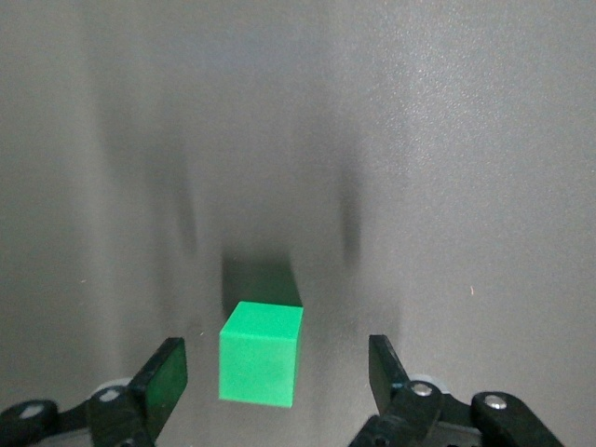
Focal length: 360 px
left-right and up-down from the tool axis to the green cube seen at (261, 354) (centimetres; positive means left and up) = 0.8, 0.5
